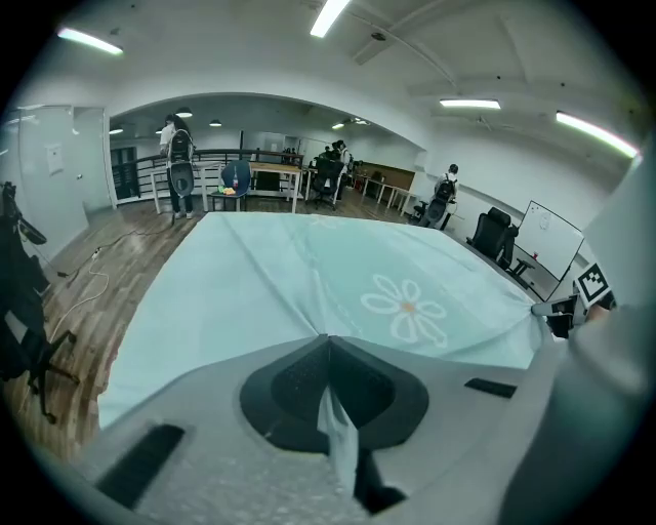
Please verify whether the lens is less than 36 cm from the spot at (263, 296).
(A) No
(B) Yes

B

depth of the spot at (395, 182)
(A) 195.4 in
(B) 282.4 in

A

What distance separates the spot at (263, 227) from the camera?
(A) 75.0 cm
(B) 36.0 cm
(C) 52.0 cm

B

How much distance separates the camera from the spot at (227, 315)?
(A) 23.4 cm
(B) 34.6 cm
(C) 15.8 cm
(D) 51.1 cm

C

